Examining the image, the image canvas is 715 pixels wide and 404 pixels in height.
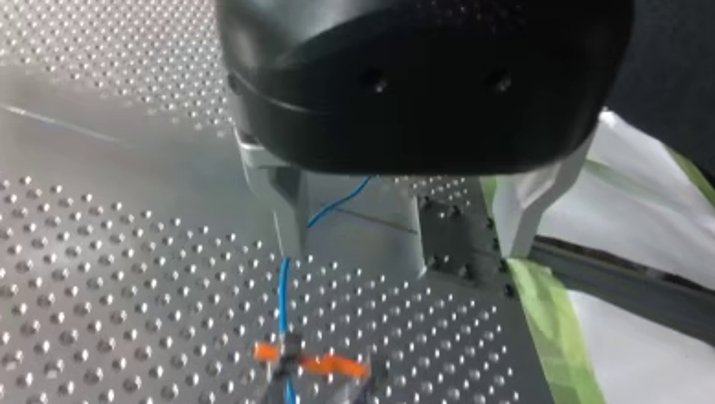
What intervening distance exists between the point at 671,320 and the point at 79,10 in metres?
0.67

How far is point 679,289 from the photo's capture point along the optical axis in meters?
0.60

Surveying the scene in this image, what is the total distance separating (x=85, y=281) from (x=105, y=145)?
0.447 feet

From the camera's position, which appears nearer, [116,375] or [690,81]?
[116,375]

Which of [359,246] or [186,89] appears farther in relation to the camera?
[186,89]

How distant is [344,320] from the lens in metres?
0.39

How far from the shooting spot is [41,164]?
39.6cm

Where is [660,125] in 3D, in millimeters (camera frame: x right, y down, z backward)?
(528, -133, -976)

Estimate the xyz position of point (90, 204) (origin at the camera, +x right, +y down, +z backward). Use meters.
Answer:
(-0.182, 0.002, -0.385)

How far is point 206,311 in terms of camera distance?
353mm

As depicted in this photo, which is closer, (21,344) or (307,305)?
(21,344)

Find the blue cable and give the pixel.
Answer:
[283,296]

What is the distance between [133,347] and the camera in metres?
0.32

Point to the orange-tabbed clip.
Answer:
(311, 366)

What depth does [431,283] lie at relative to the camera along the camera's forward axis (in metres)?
0.45

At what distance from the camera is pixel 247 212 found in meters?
0.44

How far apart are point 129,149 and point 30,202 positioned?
0.09m

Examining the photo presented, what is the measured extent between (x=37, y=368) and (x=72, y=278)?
0.06 metres

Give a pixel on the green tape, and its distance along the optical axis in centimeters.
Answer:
[541, 327], 46.1 centimeters

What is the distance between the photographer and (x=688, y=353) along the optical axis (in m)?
0.51
